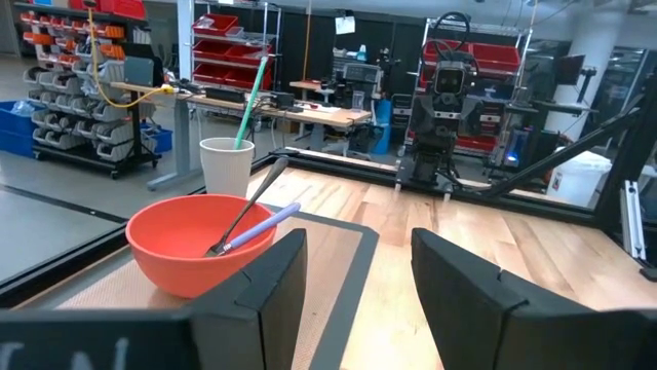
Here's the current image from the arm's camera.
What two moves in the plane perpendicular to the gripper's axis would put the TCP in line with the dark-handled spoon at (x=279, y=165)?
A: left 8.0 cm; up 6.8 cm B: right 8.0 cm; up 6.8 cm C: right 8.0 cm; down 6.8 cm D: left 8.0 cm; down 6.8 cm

D

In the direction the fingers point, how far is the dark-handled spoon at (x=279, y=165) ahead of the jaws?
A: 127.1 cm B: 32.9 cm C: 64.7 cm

B

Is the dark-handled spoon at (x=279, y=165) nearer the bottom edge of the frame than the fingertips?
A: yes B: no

B

